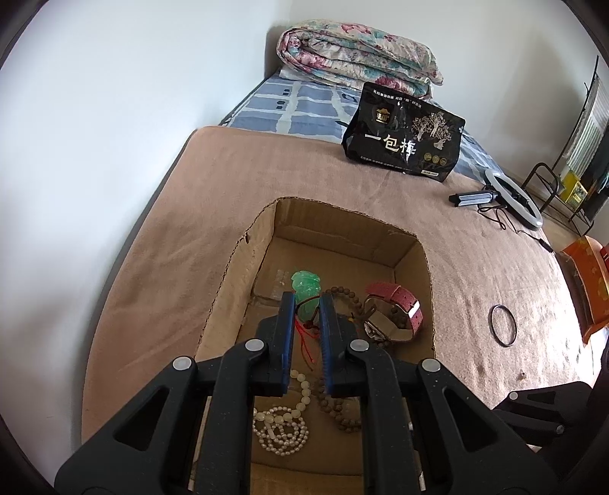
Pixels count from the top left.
How much distance lies between point (x=317, y=66) and point (x=260, y=421), point to point?
Options: 870.3 centimeters | 214.7 centimeters | 432.2 centimeters | 106.6 centimeters
106.6 centimeters
From the camera, how far is point (x=317, y=66)?
Options: 38.8 centimeters | 77.1 centimeters
77.1 centimeters
Which object has the greater depth, point (x=260, y=421) or point (x=288, y=308)?
Options: point (x=260, y=421) | point (x=288, y=308)
point (x=260, y=421)
Guess how far point (x=283, y=171) is from the lens.
Options: 36.5 centimeters | 73.3 centimeters
36.5 centimeters
Tell me by how much point (x=296, y=70) is farther from the camera than point (x=456, y=121).
Options: 23.6 centimeters | 44.0 centimeters
44.0 centimeters
How far is point (x=380, y=178) located from point (x=283, y=171)?
Options: 6.9 centimeters | 4.4 centimeters | 17.4 centimeters | 11.0 centimeters
17.4 centimeters
How far is point (x=380, y=178) from me, looking through this camera?
Options: 11.4 centimeters | 21.4 centimeters | 75.3 centimeters | 40.1 centimeters
40.1 centimeters
